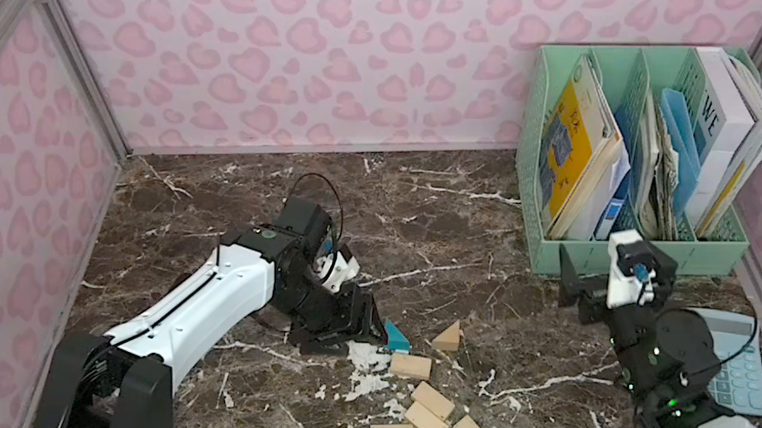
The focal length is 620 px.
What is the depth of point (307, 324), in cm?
75.7
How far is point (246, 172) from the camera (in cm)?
120.7
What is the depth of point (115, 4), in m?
1.02
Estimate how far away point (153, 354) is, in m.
0.48
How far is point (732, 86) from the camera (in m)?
0.95
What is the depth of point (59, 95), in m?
1.07
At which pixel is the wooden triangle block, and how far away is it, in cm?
(448, 341), 95.5 cm
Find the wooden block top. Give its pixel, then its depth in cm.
(402, 365), 93.4 cm
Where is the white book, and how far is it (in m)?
(753, 126), 0.898 m
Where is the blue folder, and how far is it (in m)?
(679, 129), 0.911 m
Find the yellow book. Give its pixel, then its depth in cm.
(579, 133), 98.6 cm
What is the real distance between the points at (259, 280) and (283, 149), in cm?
68.0
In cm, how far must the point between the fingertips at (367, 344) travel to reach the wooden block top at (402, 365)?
11.2
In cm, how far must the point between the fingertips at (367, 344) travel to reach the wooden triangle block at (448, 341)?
16.2
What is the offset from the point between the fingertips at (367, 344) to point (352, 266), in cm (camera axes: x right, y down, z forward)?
-2.1, -10.7, 1.0
